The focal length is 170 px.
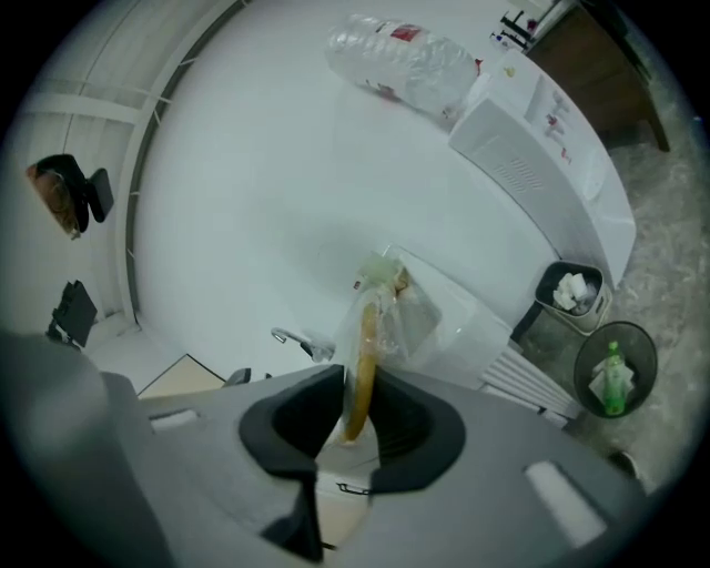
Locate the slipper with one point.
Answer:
[362,344]

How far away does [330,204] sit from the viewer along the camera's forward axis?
0.540m

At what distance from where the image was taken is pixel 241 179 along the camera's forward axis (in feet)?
1.765

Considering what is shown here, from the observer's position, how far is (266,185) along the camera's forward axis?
539mm

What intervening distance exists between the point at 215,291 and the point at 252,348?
1.192ft

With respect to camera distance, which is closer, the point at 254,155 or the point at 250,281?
the point at 254,155

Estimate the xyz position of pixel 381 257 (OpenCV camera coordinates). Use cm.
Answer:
(6.5, -6.7, 46.2)

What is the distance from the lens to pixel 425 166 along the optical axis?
466mm

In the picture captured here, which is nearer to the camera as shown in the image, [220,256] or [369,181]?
[369,181]

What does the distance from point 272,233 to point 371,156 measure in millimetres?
449

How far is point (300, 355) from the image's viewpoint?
75.7 cm

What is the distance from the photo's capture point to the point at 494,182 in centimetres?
44.2

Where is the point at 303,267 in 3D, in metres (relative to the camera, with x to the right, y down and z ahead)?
(-0.205, -0.053, 0.619)

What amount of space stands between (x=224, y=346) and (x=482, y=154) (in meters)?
1.499

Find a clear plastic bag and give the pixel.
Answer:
[418,317]

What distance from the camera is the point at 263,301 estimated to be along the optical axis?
2.259 ft

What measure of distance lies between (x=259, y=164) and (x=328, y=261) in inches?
18.70

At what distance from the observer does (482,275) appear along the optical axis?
54.4 centimetres

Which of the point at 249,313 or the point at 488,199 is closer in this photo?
the point at 488,199
